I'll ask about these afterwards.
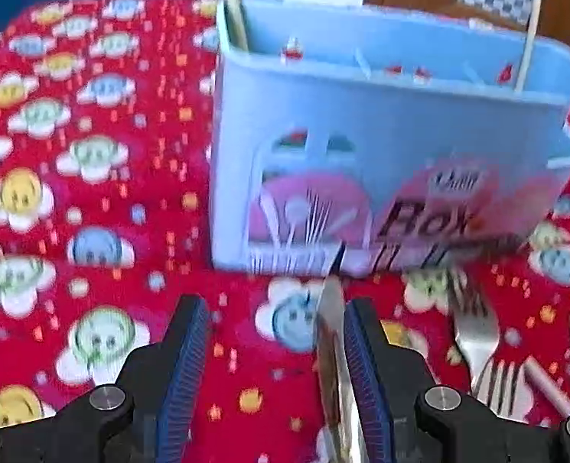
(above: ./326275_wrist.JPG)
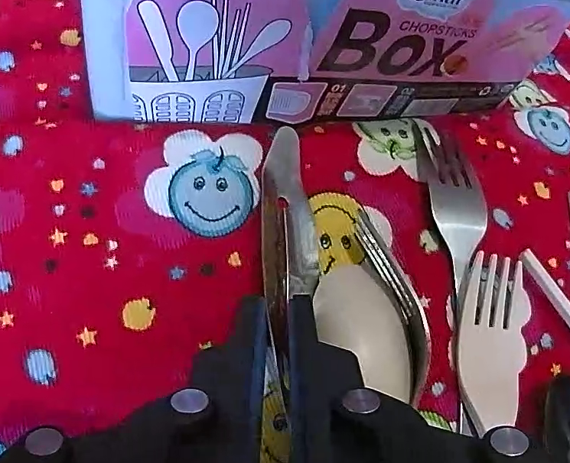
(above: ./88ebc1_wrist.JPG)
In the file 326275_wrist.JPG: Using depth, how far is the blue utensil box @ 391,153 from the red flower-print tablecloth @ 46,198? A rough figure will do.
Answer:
183 millimeters
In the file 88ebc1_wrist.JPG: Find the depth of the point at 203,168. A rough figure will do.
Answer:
146 millimeters
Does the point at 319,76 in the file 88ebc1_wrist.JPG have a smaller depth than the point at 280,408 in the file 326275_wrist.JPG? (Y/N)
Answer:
Y
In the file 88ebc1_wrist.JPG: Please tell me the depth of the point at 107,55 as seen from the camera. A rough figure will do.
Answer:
125 millimeters
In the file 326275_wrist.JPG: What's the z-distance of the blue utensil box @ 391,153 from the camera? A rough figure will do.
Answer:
176 millimeters
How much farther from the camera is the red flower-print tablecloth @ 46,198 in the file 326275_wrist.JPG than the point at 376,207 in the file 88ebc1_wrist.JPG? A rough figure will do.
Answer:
83 millimeters
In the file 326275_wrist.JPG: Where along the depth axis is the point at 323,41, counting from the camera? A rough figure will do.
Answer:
202 millimeters
